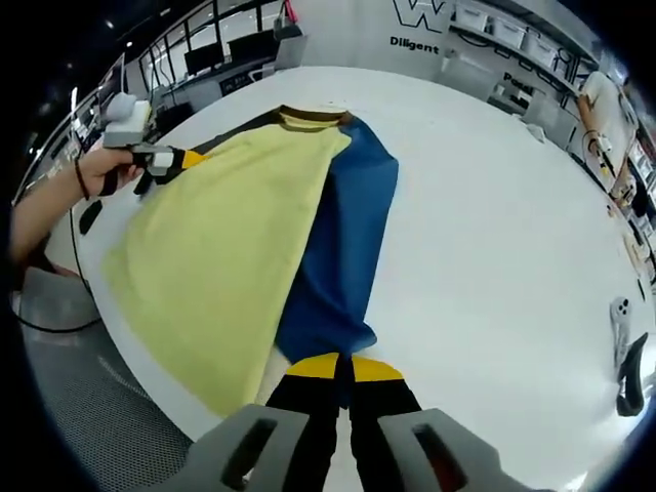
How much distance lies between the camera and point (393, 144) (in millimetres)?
303

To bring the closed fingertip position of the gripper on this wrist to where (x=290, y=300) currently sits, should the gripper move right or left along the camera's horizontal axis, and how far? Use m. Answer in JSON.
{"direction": "left", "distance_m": 0.051}

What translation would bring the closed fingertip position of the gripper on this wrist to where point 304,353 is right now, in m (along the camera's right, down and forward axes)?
(-0.036, 0.010, 0.008)

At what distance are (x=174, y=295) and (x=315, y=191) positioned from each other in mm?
178

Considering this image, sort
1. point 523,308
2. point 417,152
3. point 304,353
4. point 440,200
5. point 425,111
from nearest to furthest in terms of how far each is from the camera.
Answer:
point 304,353 → point 523,308 → point 440,200 → point 417,152 → point 425,111

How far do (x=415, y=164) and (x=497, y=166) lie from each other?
0.188m

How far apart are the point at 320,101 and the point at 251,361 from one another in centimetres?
51.9

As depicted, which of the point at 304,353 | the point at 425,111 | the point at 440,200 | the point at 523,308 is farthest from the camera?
the point at 425,111

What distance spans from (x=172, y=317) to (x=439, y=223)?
0.960 feet

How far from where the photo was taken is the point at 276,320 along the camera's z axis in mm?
156

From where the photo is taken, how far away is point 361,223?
0.193 m

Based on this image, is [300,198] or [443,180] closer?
[300,198]

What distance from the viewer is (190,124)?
422mm

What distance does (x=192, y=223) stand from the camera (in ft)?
0.684

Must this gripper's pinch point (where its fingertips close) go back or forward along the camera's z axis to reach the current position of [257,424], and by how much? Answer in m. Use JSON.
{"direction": "back", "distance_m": 0.080}

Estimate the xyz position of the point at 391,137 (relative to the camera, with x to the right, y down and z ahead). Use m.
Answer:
(0.083, -0.197, 0.314)

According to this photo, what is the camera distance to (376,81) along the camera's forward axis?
0.556 m

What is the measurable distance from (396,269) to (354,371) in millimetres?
116

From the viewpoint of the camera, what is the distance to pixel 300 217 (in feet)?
0.630

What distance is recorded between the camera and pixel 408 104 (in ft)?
1.395

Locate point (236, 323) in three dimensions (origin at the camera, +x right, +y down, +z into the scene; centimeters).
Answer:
(-8.6, 5.5, 15.7)

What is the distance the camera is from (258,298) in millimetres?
167

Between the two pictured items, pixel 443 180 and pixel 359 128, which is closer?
pixel 443 180

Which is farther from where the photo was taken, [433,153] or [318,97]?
[318,97]

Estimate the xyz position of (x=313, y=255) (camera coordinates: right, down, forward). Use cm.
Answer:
(-2.3, -0.1, 17.9)

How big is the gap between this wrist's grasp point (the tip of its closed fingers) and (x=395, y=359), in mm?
44

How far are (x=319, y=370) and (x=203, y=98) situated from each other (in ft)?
8.417
